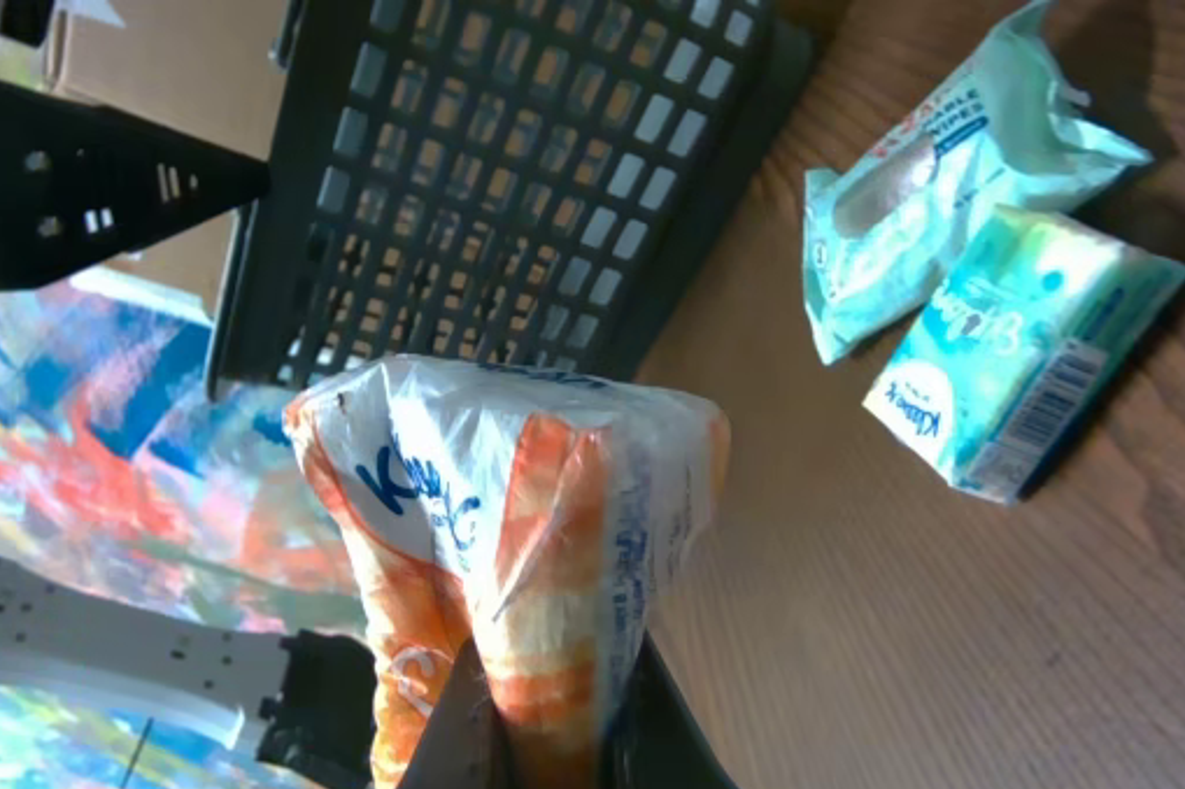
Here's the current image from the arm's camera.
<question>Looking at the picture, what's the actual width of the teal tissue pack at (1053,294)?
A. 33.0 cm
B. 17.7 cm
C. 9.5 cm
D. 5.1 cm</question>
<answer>D. 5.1 cm</answer>
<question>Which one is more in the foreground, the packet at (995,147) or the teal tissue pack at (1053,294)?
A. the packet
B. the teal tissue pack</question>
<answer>B. the teal tissue pack</answer>
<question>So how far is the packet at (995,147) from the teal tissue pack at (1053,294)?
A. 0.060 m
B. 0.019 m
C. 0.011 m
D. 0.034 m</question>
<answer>A. 0.060 m</answer>
